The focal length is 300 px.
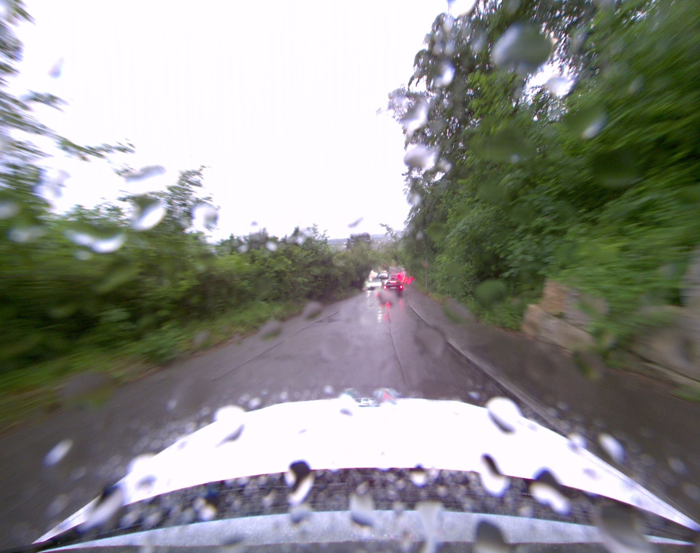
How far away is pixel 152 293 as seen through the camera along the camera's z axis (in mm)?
6506

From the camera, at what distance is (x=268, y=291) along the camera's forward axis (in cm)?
1191

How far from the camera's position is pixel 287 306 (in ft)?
40.5

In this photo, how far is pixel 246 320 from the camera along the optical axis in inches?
358

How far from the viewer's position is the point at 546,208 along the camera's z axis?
7406 mm

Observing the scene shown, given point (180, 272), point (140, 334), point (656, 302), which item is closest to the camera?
point (656, 302)

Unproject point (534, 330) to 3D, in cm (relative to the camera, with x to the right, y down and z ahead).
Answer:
(405, 116, 643)

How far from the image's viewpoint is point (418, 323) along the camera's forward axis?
10347 mm

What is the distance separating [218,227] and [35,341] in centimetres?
657

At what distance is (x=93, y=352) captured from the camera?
5083 mm

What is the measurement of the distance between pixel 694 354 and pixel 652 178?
3.16 meters

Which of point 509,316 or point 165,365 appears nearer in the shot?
point 165,365

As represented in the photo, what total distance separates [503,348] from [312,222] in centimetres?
1523

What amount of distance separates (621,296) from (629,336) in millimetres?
559

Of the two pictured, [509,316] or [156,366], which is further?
[509,316]

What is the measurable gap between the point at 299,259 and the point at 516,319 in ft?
44.3

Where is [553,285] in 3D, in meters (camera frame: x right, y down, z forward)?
(4.06, 0.18, 5.83)

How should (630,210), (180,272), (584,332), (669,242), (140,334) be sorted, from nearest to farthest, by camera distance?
(669,242) → (584,332) → (630,210) → (140,334) → (180,272)

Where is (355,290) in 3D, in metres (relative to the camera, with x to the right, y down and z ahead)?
(0.63, 1.43, 31.08)

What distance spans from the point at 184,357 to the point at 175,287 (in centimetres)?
162

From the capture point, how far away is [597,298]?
4.45 metres

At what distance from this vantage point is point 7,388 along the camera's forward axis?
154 inches

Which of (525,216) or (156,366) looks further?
(525,216)
